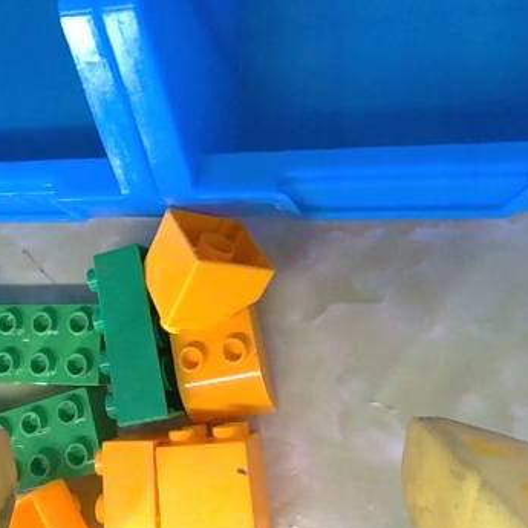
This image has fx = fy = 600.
in the photo, does the orange hollow brick at pixel (215, 510) have to go down or up to get to the yellow lego at pixel (208, 271)? Up
Can you confirm whether the yellow lego at pixel (208, 271) is narrower than 100 mm? Yes
